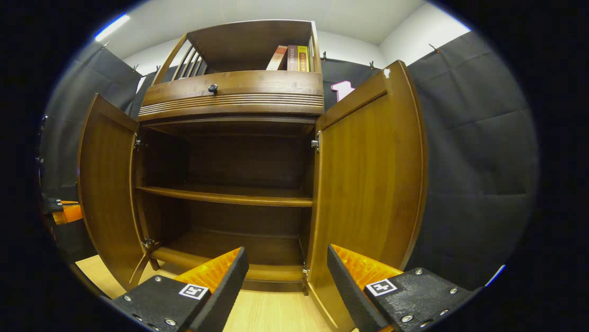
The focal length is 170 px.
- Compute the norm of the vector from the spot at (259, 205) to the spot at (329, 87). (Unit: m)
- about 1.056 meters
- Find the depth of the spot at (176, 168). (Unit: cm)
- about 66.4 centimeters
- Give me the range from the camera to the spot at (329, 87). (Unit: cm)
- about 107.1 centimeters
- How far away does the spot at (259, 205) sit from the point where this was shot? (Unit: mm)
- about 397 millimeters
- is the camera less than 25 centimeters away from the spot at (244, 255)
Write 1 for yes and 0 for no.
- 1
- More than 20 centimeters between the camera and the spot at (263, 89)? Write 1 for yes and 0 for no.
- 1
